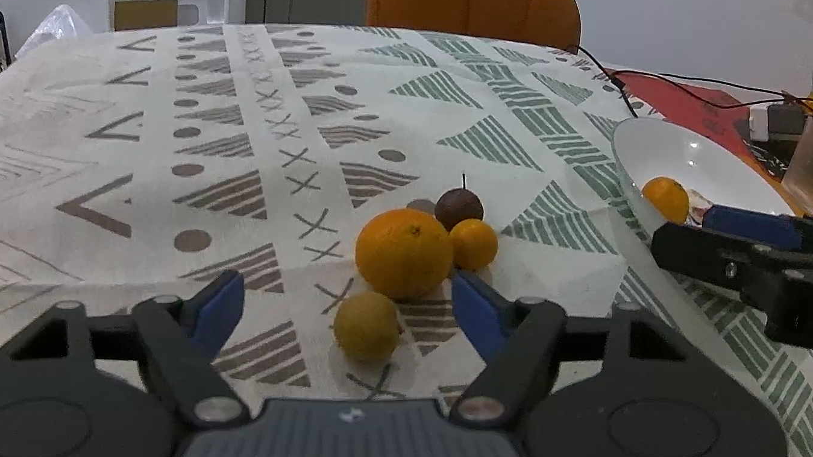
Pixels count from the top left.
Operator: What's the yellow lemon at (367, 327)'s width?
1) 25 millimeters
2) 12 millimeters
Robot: 1) 25 millimeters
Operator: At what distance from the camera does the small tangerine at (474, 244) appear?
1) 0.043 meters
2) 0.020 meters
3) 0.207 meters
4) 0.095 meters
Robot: 3) 0.207 meters
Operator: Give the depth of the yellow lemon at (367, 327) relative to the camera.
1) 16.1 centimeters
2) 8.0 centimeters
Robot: 1) 16.1 centimeters
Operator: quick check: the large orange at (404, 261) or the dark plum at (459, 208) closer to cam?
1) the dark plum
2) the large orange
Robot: 2) the large orange
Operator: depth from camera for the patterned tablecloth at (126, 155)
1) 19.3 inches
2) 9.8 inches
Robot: 2) 9.8 inches
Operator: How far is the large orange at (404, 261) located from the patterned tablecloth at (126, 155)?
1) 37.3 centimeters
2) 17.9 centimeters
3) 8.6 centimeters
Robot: 2) 17.9 centimeters
